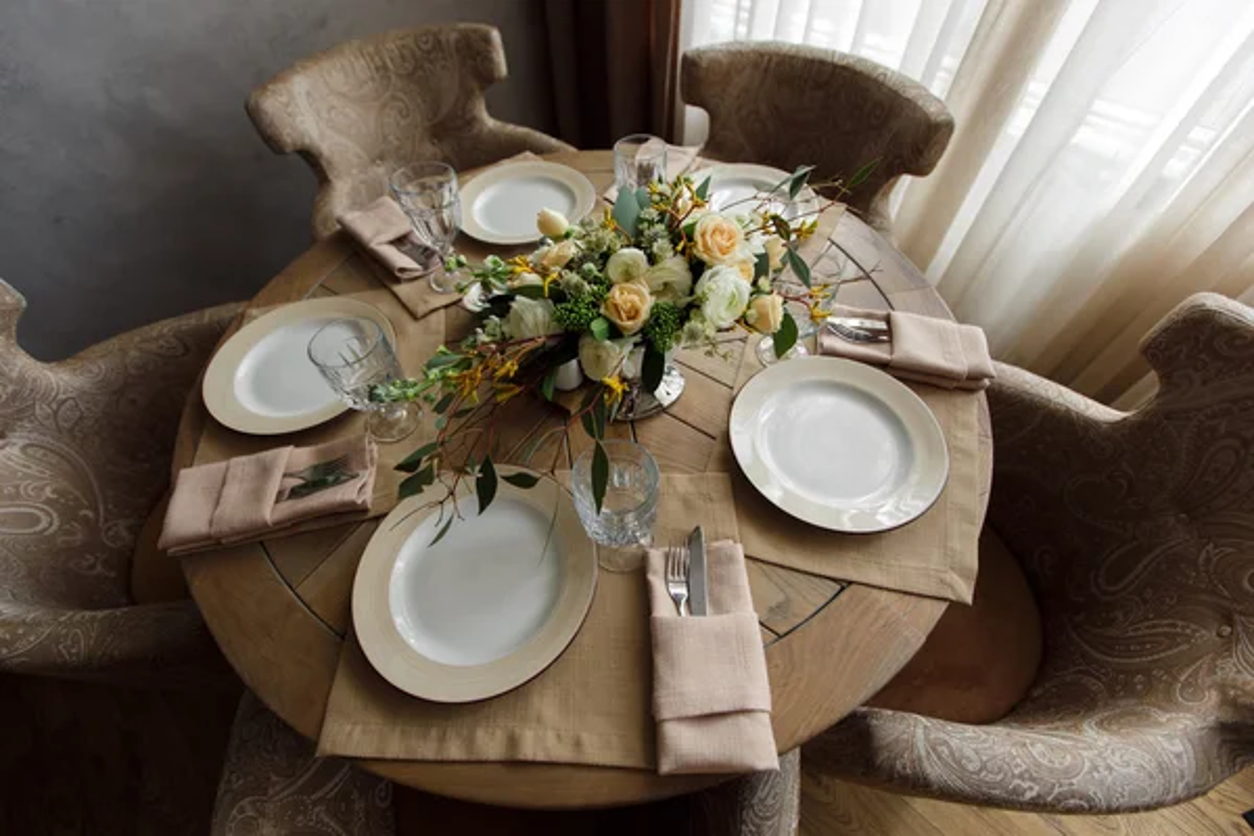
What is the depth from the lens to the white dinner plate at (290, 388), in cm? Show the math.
Edges: (207, 412), (390, 321)
Physical size across the view: about 32.6 cm
Size in pixels = sqrt((390 - 207)^2 + (412 - 321)^2) = 204 px
Focal length: about 660 px
Depth = focal length * physical size / size in pixels = 660 * 32.6 / 204 = 105.5 cm
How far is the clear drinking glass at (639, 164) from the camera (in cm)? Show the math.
Edges: (639, 133), (639, 187)
Physical size across the view: about 9.4 cm
Size in pixels = 187 - 133 = 54 px
Depth = focal length * physical size / size in pixels = 660 * 9.4 / 54 = 114.9 cm
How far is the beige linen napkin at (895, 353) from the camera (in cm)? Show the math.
Edges: (822, 329), (994, 369)
Physical size across the view: about 27.3 cm
Size in pixels = sqrt((994 - 822)^2 + (369 - 329)^2) = 177 px
Depth = focal length * physical size / size in pixels = 660 * 27.3 / 177 = 101.8 cm
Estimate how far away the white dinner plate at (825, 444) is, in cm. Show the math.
Edges: (729, 446), (948, 446)
Physical size across the view: about 30.7 cm
Size in pixels = 948 - 729 = 219 px
Depth = focal length * physical size / size in pixels = 660 * 30.7 / 219 = 92.5 cm
